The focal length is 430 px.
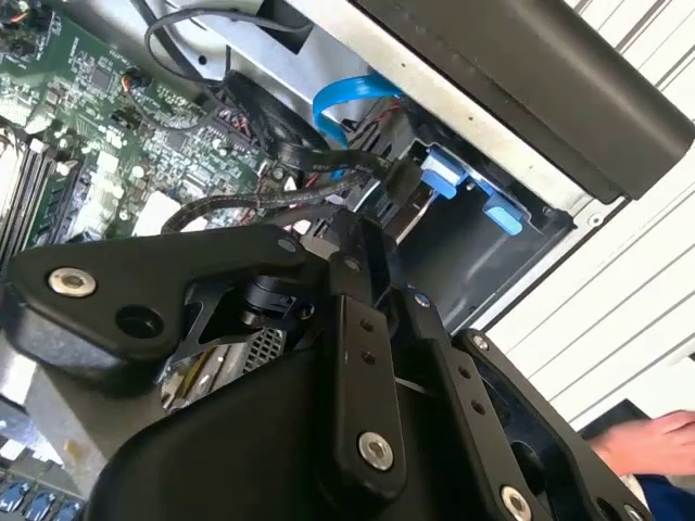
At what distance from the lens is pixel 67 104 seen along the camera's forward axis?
298 millimetres

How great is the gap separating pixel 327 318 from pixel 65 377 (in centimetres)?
5.0

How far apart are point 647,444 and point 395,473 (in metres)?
0.709

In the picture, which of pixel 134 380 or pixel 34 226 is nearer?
pixel 134 380

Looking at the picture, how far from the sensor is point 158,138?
304mm

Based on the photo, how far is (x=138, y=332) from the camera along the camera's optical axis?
7.1cm

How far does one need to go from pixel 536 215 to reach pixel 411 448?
0.125m

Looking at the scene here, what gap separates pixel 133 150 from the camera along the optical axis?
310mm

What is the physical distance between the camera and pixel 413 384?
3.75 inches

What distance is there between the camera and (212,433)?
0.208 ft

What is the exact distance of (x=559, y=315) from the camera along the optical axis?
37.8 centimetres

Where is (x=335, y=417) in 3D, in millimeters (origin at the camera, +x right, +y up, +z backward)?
(-2, -25, -68)

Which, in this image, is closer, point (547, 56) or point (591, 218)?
point (547, 56)

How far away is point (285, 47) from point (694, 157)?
297 millimetres

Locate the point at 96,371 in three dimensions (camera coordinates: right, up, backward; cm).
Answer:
(-3.8, -1.7, -6.5)

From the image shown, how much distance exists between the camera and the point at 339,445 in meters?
0.064

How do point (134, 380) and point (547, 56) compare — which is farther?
point (547, 56)
